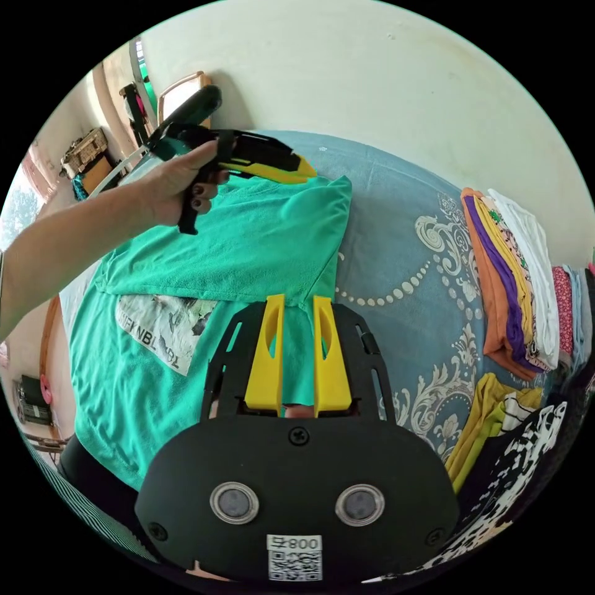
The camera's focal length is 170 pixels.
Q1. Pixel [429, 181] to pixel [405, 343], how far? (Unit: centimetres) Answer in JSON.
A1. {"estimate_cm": 46.6}

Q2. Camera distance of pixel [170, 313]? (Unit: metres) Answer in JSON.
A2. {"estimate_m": 0.222}

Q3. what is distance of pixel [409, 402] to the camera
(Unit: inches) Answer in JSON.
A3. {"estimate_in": 6.8}

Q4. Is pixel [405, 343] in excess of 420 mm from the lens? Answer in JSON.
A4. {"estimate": false}

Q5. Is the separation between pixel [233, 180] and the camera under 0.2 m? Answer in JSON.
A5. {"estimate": false}

